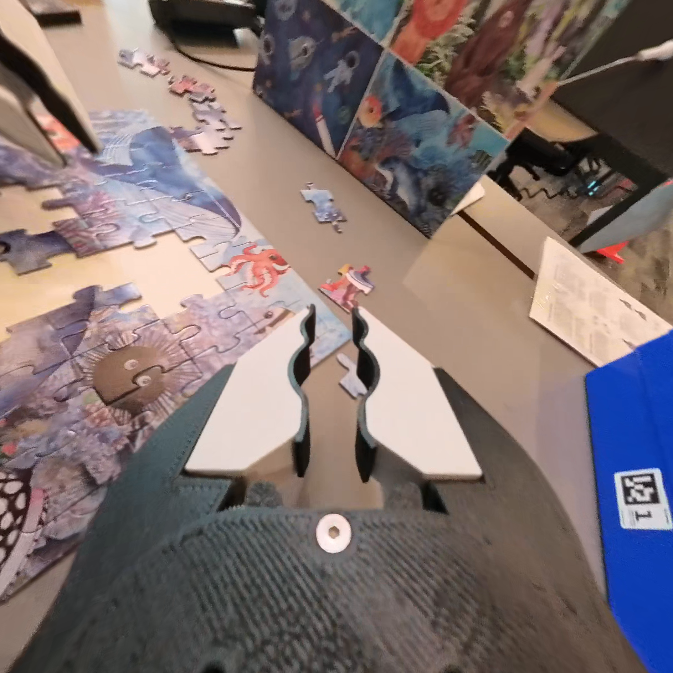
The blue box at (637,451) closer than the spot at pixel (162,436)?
No.
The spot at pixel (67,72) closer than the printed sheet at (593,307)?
Yes.
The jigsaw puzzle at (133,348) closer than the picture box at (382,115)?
Yes.
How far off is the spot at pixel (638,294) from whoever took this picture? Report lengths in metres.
2.193
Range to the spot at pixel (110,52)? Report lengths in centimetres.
30.6
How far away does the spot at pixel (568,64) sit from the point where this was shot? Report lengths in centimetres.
22.1
